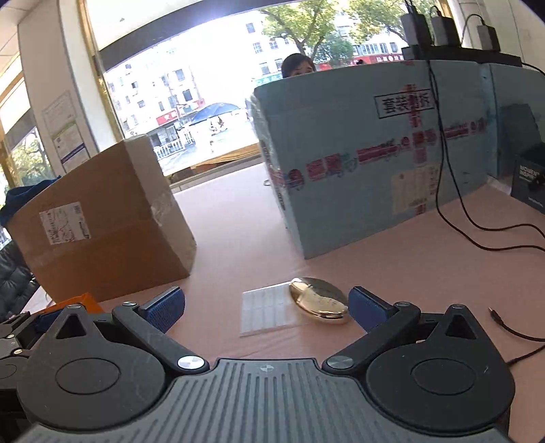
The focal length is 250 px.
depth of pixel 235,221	64.3 cm
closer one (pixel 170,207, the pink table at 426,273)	the pink table at 426,273
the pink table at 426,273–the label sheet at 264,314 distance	24.3 cm
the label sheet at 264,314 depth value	35.1 cm
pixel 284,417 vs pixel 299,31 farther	pixel 299,31
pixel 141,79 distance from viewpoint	286.7 cm
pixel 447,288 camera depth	27.1 cm
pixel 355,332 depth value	27.6 cm
